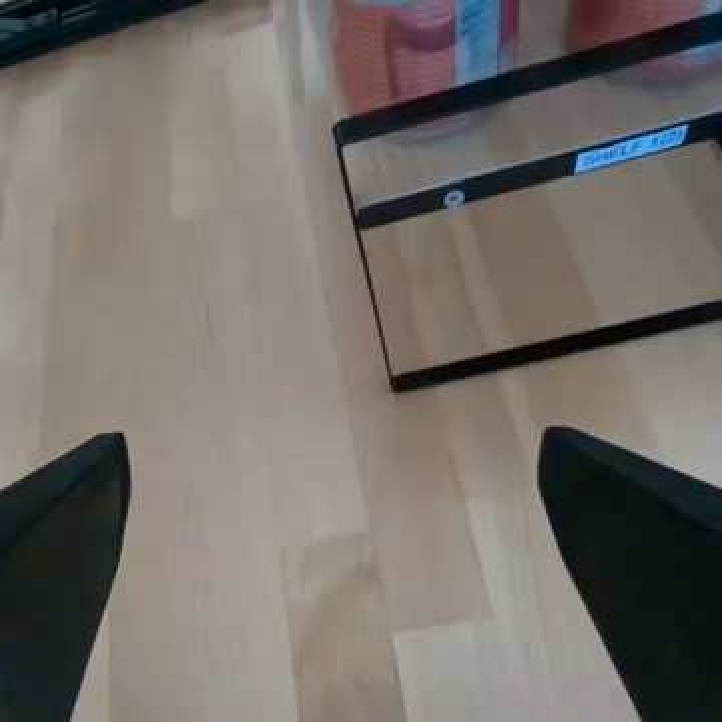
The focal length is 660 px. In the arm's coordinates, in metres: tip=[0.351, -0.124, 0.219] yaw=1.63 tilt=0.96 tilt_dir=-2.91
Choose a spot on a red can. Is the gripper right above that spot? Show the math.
Red can: at (418, 47)
Where the gripper would land: (414, 668)
Gap right in the picture ≈ 0.030 m
Gap up in the picture ≈ 0.148 m
Picture right, in the arm's axes = (cos(yaw), sin(yaw)) = (cos(1.63), sin(1.63)) = (-0.059, 0.998)
Picture up, in the arm's axes = (-sin(yaw), cos(yaw)) = (-0.998, -0.059)
Move = gap right × picture right + gap up × picture up = 0.030 × (-0.059, 0.998) + 0.148 × (-0.998, -0.059) = (-0.149, 0.021) m
Goal = tip + move = (0.351, -0.124) + (-0.149, 0.021) = (0.202, -0.103) m
Length of the move = √((-0.149)² + 0.021²) = 0.150 m
Lined up (within 0.02 m)? 0.150 ≥ 0.02, so no
